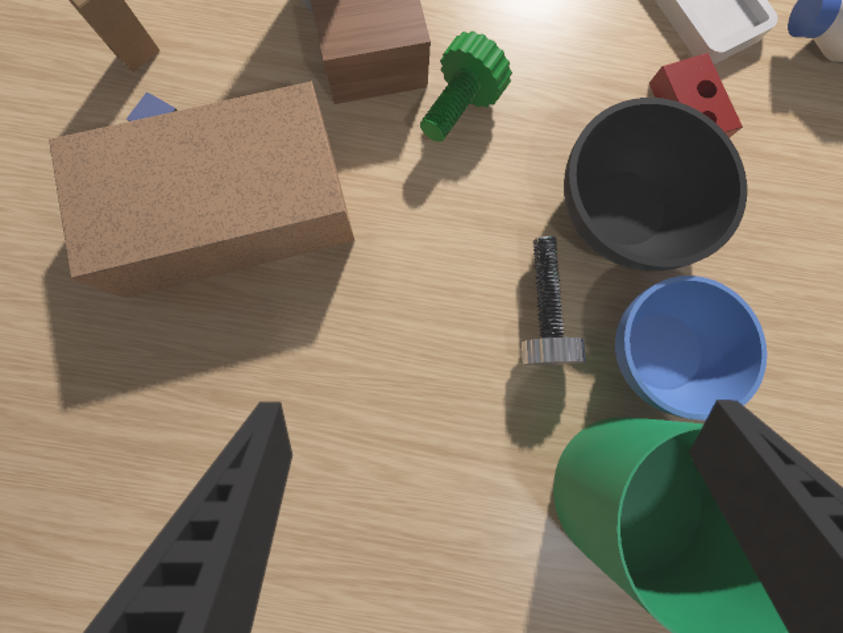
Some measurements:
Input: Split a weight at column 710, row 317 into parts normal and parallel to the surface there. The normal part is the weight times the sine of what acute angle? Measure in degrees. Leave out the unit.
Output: 29
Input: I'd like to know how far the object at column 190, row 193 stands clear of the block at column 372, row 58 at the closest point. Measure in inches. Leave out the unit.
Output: 0.8
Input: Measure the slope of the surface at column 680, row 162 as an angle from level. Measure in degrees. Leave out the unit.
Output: 54
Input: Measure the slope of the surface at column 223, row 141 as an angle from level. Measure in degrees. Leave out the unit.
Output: 0
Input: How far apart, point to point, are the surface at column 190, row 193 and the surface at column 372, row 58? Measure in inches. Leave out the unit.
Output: 5.7
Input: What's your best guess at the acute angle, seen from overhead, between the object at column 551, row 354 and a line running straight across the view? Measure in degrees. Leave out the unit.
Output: 89
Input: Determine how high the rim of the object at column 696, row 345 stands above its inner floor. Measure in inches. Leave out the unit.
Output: 1.4
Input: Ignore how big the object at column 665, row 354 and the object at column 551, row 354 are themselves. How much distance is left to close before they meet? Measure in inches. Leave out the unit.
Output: 0.8
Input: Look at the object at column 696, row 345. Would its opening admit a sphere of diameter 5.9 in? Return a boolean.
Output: false
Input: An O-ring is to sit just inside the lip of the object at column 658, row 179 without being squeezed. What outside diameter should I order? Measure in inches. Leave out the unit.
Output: 4.0
